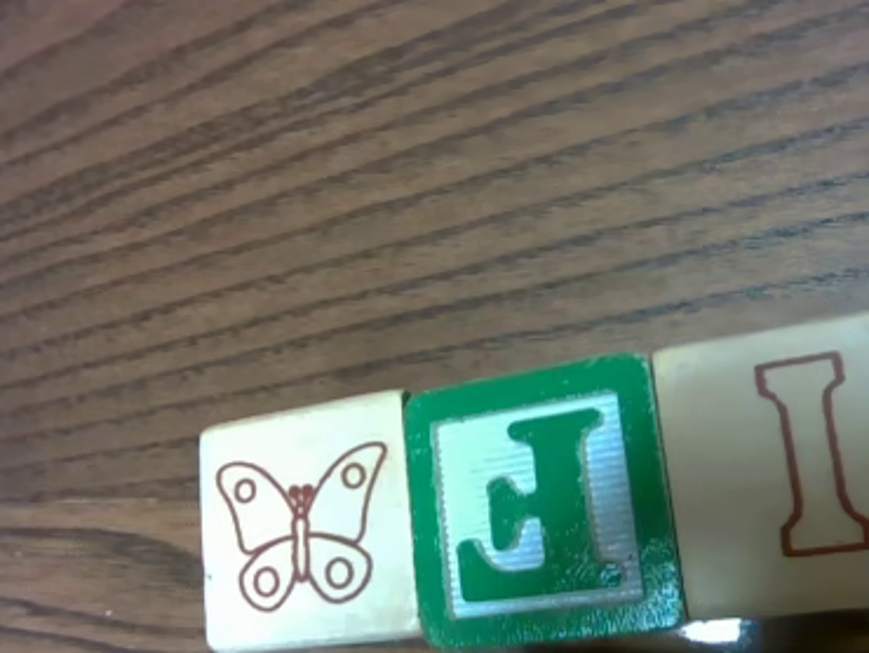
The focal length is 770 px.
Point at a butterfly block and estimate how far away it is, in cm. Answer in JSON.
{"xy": [308, 576], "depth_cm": 9.2}
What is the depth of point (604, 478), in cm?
8.2
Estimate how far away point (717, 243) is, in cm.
11.3
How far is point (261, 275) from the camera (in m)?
0.138
